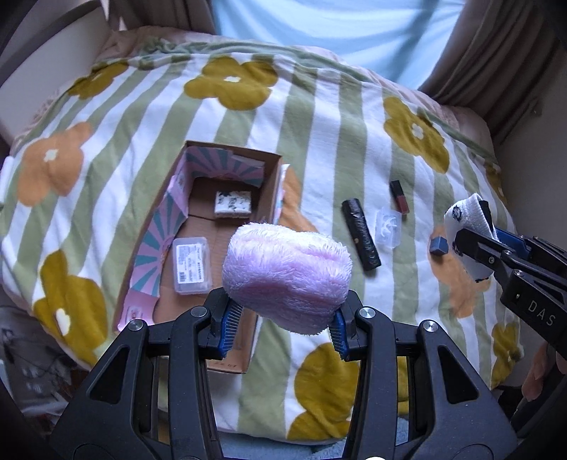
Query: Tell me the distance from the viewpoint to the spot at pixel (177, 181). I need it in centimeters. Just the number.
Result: 31.6
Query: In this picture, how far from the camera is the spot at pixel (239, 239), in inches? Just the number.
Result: 3.1
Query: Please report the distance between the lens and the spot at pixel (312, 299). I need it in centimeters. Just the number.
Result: 7.4
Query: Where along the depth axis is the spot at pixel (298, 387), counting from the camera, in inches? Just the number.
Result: 10.7
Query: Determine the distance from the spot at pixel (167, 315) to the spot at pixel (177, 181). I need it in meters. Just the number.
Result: 0.215
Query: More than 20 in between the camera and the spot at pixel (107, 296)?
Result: nope
